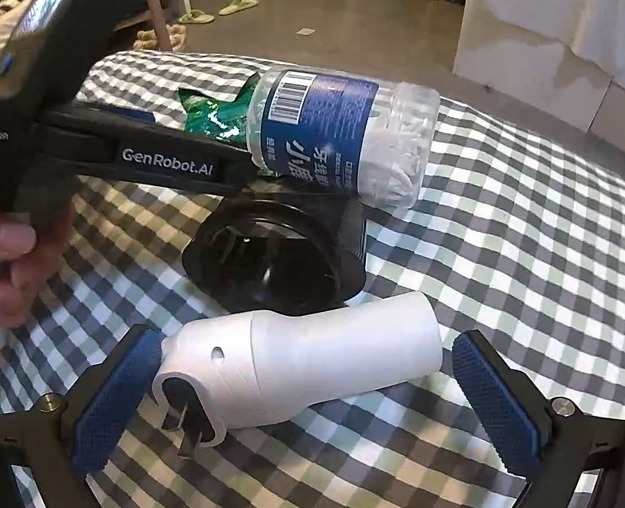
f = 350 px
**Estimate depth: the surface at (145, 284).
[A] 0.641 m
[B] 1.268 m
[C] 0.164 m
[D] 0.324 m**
[C]

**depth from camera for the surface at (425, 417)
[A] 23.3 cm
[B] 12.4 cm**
[B]

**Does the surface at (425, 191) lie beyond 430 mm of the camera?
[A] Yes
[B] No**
[B]

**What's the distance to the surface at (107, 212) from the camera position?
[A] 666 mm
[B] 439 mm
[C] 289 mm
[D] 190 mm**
[D]

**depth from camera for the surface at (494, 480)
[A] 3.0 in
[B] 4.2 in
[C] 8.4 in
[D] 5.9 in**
[B]

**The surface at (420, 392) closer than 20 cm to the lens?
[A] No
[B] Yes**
[B]

